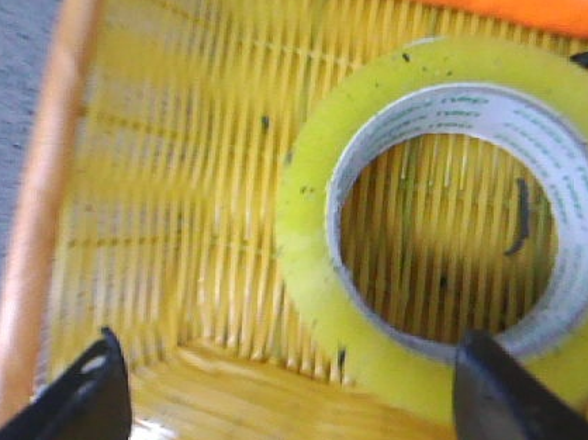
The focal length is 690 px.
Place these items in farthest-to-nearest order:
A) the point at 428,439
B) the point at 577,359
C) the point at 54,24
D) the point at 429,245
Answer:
the point at 54,24
the point at 429,245
the point at 428,439
the point at 577,359

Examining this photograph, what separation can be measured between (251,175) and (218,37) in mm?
56

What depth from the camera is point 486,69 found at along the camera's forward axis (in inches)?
8.30

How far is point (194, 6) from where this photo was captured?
25.8 centimetres

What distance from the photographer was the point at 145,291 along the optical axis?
0.778ft

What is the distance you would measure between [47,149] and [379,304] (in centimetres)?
12.5

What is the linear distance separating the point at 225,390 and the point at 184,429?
24 mm

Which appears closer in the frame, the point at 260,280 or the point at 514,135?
the point at 514,135

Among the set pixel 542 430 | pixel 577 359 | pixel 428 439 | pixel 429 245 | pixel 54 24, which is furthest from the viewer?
pixel 54 24

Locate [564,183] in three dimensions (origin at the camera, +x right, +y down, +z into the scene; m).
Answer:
(0.083, -0.011, 0.212)

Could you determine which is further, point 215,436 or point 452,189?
point 452,189

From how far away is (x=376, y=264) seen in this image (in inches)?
10.00

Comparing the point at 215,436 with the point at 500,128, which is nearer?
the point at 215,436

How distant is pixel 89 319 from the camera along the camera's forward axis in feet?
0.721

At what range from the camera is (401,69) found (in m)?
0.213

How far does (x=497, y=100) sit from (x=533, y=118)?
0.040 feet

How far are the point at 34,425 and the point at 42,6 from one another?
247 millimetres

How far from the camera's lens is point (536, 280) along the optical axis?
0.809 ft

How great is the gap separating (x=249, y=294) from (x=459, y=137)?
0.320ft

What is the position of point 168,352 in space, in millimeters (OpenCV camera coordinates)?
(-44, 46, 242)

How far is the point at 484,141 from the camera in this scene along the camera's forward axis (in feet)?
0.839

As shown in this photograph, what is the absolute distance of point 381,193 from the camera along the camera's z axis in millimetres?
257

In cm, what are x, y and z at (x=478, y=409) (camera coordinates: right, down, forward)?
(2.6, 2.7, 9.8)
